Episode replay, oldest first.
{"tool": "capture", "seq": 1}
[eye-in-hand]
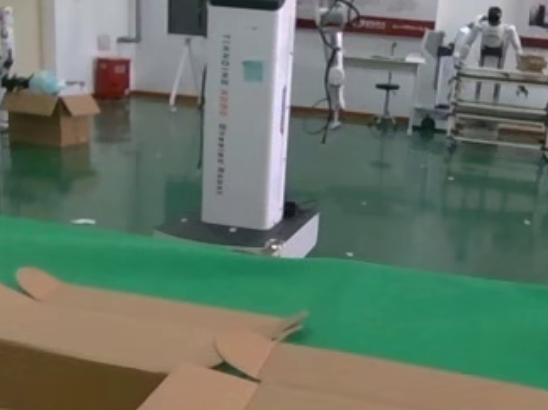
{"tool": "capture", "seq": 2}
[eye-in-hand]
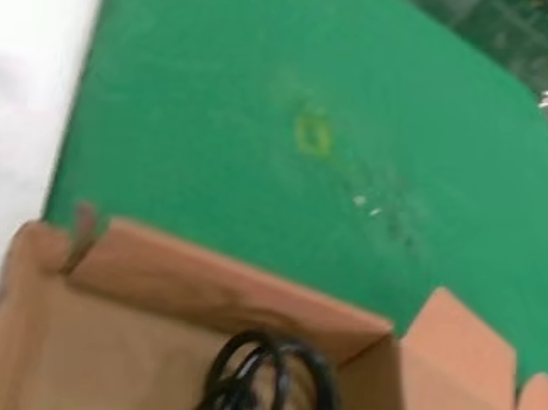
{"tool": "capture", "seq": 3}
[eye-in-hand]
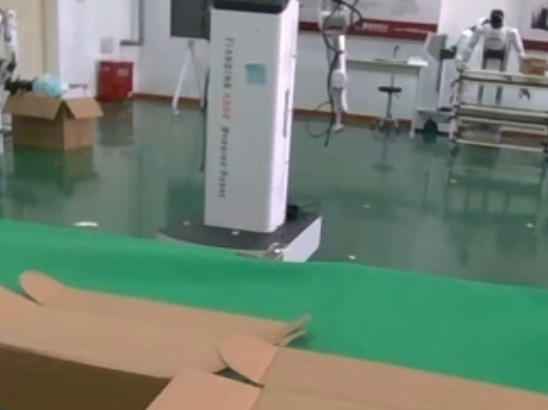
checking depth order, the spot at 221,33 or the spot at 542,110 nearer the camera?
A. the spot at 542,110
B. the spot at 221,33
B
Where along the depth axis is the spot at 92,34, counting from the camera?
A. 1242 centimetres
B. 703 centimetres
B
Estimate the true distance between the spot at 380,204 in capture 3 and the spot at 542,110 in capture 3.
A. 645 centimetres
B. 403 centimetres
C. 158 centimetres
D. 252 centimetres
D
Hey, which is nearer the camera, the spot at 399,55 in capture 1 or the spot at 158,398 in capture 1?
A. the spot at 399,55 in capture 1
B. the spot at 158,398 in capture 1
B
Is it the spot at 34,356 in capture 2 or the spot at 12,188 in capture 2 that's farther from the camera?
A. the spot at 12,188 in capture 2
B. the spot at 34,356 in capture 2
A
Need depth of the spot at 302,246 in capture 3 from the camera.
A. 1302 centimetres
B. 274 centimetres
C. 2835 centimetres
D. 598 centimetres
B
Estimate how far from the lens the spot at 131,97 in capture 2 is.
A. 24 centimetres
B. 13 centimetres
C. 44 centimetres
C
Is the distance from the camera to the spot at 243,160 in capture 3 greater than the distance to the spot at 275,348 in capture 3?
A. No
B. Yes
B
